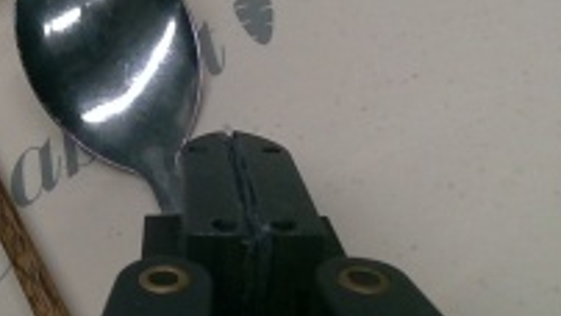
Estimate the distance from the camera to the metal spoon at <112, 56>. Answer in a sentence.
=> The depth is 12 cm.
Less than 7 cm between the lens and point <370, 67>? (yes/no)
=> no
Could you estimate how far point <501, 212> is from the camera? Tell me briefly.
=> Around 11 cm.
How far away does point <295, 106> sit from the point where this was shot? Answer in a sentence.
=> The camera is 12 cm from point <295, 106>.
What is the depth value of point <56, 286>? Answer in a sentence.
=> I'd estimate 11 cm.
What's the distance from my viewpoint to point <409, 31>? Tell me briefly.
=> 13 cm.
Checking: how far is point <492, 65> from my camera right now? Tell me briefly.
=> Close to 13 cm.
